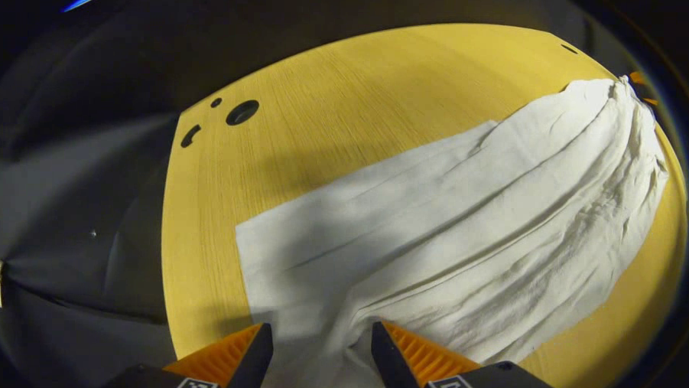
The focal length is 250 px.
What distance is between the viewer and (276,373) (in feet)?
0.40

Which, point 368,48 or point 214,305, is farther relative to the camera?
point 368,48

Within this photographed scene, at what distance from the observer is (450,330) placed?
11.8 centimetres

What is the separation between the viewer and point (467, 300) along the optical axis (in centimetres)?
12.6

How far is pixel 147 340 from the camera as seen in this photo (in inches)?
12.02

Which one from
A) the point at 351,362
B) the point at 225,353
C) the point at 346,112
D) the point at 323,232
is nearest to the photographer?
the point at 225,353

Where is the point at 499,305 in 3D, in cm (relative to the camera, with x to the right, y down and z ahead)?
(10.1, 7.6, 11.7)

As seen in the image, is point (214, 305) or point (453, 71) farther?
point (453, 71)

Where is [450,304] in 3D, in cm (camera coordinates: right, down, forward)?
(6.8, 7.5, 12.7)

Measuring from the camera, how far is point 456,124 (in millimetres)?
205

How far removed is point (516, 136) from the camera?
7.20 inches

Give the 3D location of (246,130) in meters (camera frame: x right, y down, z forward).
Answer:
(-0.116, -0.090, 0.272)

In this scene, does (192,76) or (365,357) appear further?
(192,76)

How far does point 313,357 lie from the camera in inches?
4.88

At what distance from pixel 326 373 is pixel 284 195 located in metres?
0.16

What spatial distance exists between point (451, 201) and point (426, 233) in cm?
3.4

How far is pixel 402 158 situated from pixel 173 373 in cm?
21.4

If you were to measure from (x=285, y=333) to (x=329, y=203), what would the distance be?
0.378 feet

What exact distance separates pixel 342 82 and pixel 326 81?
25 millimetres

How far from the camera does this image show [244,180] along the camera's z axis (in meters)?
0.23

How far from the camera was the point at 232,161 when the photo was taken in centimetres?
24.8

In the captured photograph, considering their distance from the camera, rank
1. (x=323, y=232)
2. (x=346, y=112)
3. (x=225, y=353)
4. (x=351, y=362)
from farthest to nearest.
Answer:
1. (x=346, y=112)
2. (x=323, y=232)
3. (x=351, y=362)
4. (x=225, y=353)

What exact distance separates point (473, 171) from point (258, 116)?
0.25 metres
